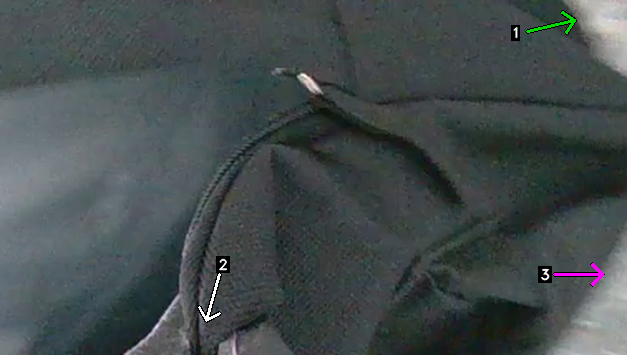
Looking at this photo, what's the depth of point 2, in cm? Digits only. 11.0
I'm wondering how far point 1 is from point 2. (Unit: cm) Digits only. 29.1
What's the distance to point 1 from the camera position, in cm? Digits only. 34.9
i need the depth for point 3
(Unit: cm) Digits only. 33.2
